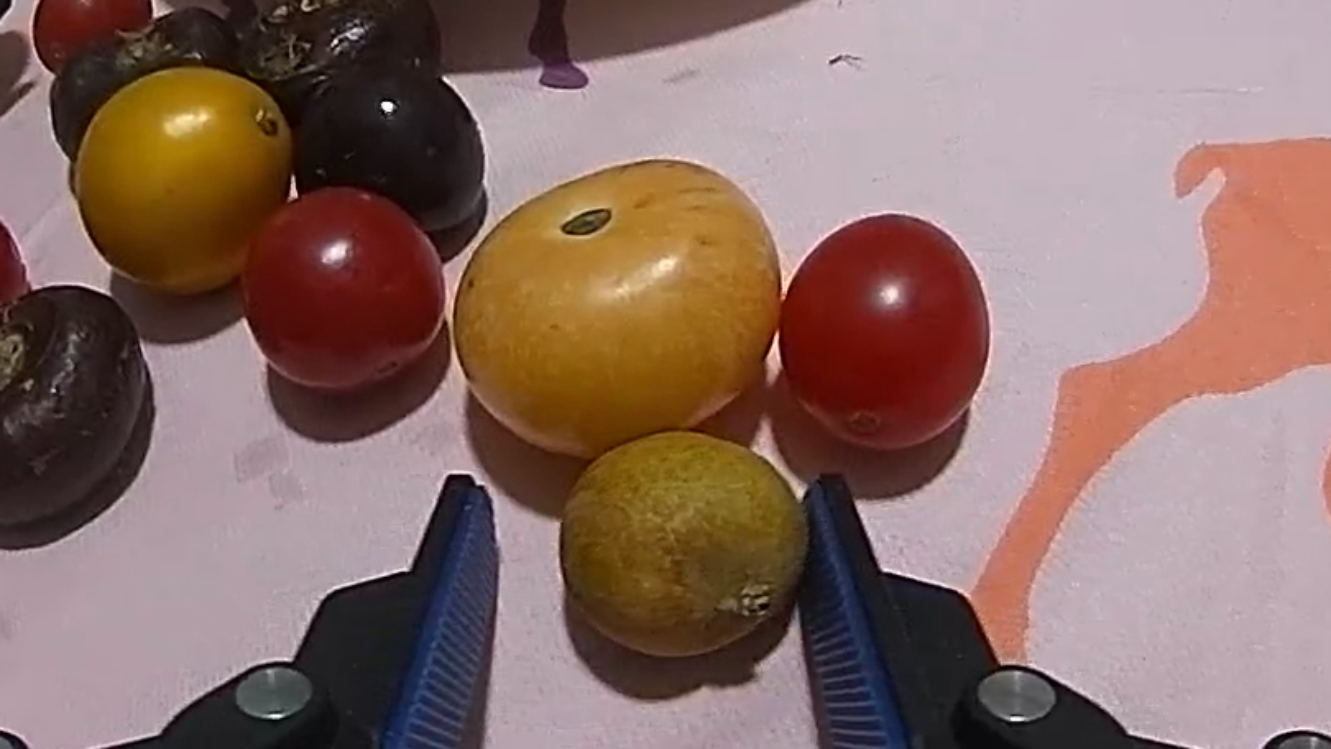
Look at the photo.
large pale-orange fruit visible - Y
the small brownish-green fruit width (real) - 29 mm
the red tomato near (883, 334) grip opening - 28 mm
yellow tomato in frame - Y
